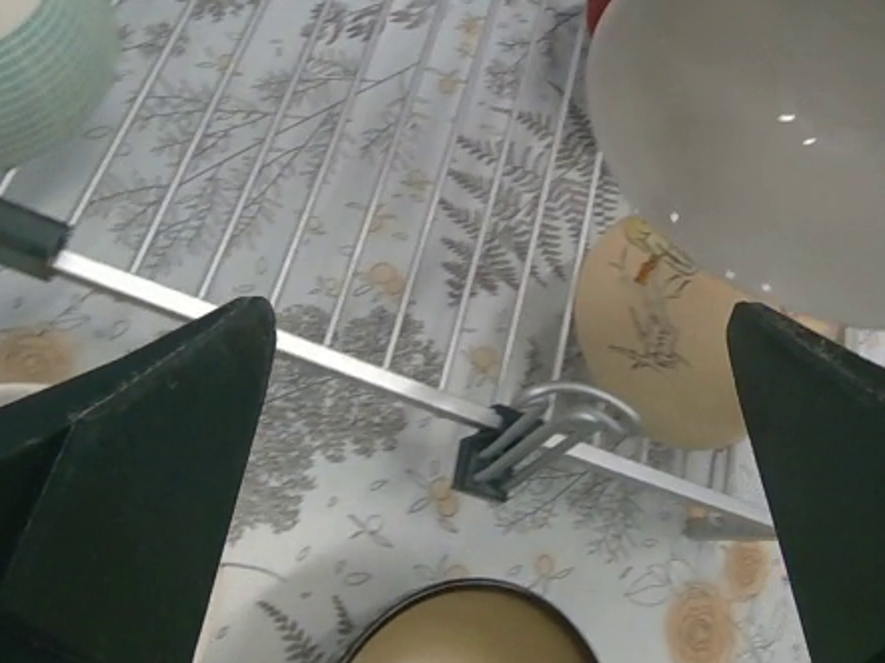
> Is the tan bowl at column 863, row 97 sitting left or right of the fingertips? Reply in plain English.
Right, as far as I can tell.
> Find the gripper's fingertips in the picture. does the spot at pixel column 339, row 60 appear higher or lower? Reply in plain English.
The spot at pixel column 339, row 60 is higher in the picture.
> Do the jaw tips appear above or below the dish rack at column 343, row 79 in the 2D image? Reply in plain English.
The jaw tips appear below the dish rack at column 343, row 79 in the 2D image.
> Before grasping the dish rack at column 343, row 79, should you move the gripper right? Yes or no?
No
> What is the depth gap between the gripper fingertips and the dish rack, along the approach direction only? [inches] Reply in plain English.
8.3 in ahead.
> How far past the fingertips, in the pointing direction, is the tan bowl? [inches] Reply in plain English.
2.2 in from the fingertips.
